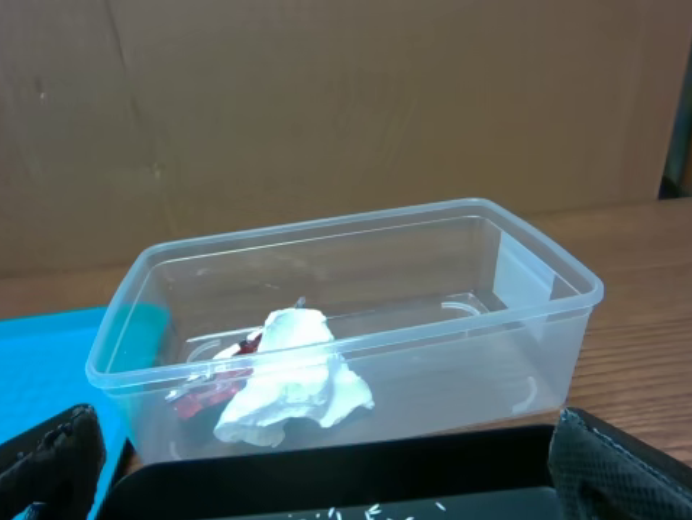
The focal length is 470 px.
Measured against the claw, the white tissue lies left.
